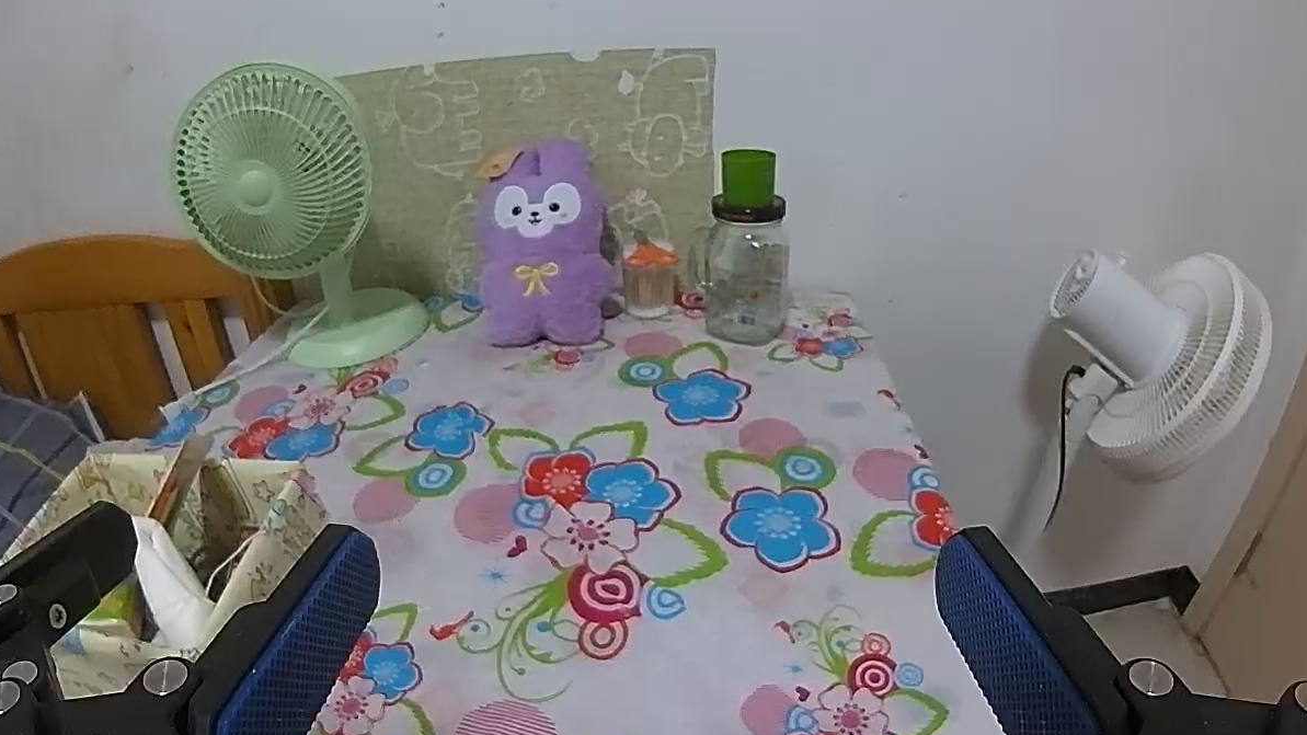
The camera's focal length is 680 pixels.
**Question:** To set a sponge in the same half of the image as the white fan at (1181,347), should the robot put it in the left or right half?
**Answer:** right

**Question:** If x runs from the photo's left edge rightward, is the white fan at (1181,347)'s x minus the purple plush toy at (541,215)'s x positive?
**Answer:** yes

